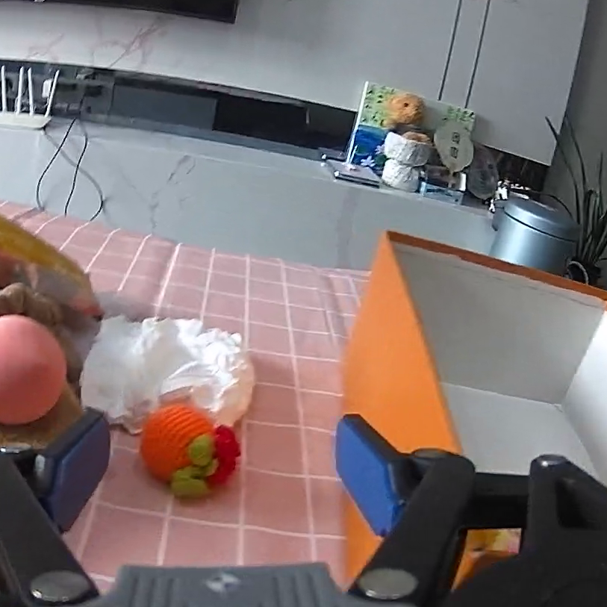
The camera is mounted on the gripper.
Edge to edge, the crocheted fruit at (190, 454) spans 53 millimetres.
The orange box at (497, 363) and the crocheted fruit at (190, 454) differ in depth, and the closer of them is the crocheted fruit.
